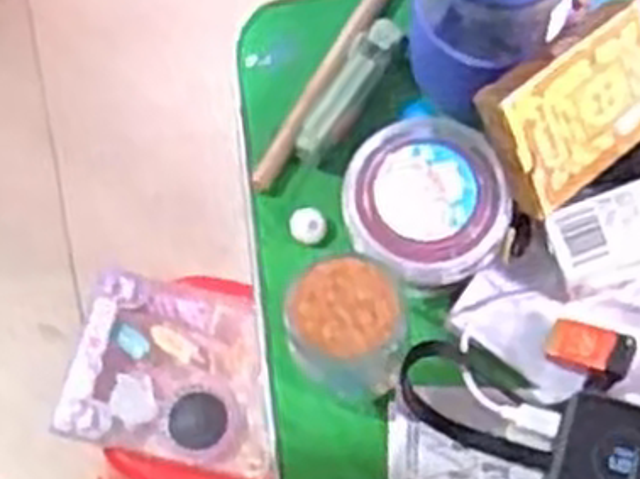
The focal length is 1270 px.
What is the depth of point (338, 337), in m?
0.535
